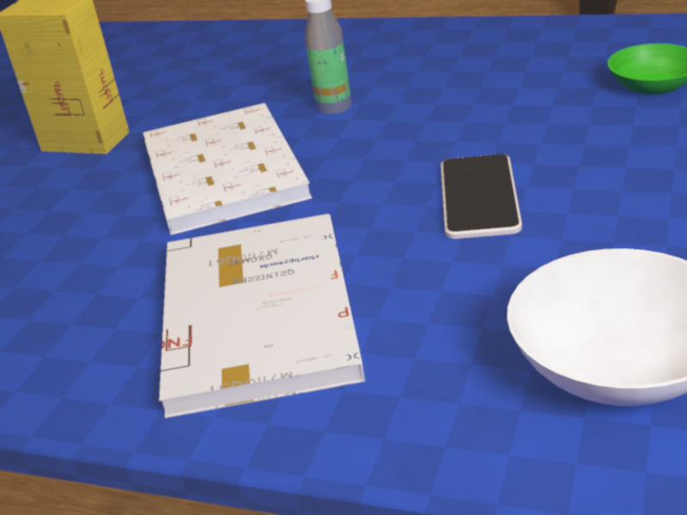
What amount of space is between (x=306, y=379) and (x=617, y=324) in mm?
263

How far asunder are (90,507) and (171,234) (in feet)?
2.747

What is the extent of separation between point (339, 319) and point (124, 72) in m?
0.756

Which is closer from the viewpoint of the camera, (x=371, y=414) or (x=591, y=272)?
(x=371, y=414)

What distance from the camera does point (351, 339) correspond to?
2.751ft

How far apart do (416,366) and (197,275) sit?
246mm

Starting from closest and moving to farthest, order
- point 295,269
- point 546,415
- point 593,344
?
1. point 546,415
2. point 593,344
3. point 295,269

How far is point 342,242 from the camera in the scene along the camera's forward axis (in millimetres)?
1003

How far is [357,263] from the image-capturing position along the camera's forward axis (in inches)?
38.12

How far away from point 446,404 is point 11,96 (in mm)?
937

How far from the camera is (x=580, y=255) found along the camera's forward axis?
2.741 feet

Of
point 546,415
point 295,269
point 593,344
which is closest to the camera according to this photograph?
point 546,415

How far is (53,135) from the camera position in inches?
49.38

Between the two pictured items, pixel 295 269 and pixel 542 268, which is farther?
pixel 295 269

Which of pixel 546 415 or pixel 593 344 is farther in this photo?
pixel 593 344

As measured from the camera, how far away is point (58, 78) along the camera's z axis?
1200 millimetres

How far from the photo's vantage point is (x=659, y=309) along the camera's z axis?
2.694 ft

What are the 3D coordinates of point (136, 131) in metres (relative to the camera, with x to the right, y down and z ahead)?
(-0.268, -0.163, 1.289)

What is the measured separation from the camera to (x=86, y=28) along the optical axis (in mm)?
1184

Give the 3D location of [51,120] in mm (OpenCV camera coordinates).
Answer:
(-365, -171, 1242)

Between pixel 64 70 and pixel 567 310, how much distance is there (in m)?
0.685

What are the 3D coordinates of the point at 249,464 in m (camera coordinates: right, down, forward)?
(-0.072, 0.158, 0.759)

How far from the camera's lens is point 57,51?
1.177 meters
